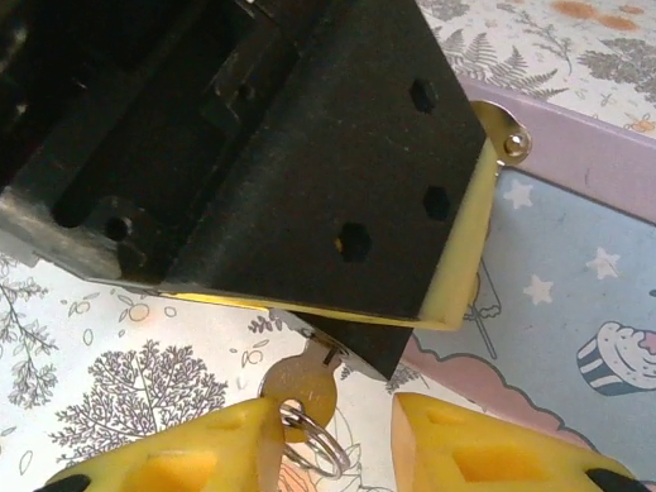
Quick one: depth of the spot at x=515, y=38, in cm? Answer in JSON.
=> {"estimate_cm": 40.6}
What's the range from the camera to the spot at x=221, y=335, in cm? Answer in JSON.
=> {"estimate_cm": 21.2}
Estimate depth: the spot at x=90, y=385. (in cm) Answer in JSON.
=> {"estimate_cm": 19.6}
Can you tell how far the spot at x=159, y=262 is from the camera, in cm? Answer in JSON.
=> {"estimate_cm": 6.1}
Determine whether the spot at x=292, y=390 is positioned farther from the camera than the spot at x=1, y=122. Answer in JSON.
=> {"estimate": true}
